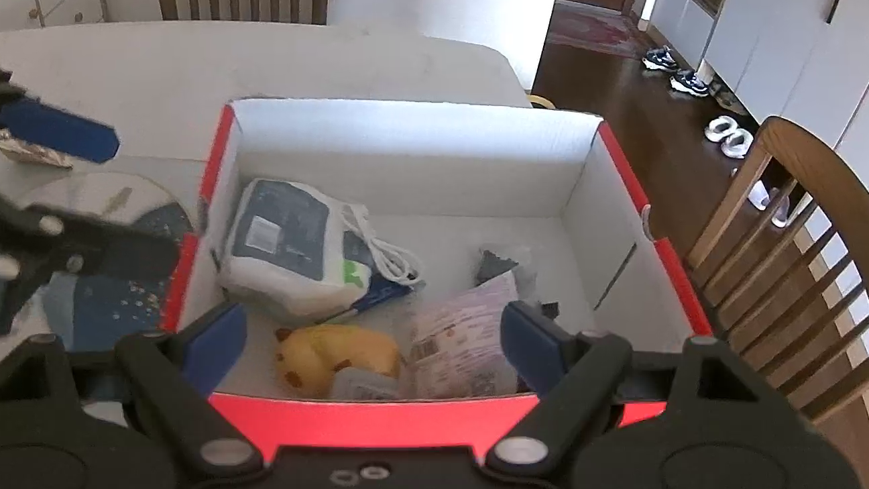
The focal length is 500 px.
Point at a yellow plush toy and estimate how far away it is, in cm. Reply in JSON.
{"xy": [310, 355], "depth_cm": 26.2}
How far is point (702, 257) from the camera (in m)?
0.753
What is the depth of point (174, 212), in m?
0.390
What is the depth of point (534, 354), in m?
0.108
